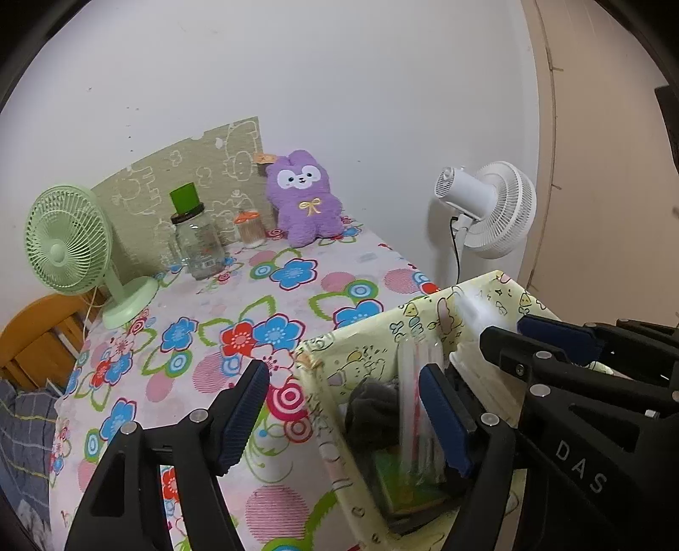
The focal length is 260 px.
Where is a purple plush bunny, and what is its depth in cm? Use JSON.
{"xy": [303, 196], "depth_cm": 48.1}
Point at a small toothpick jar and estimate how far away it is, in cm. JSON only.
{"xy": [251, 230], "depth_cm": 52.0}
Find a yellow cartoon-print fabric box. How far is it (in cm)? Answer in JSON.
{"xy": [408, 323], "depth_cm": 19.2}
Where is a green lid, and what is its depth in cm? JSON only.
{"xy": [185, 199], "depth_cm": 38.6}
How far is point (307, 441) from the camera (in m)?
0.211
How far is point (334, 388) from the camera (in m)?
0.203
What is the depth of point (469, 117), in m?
0.611
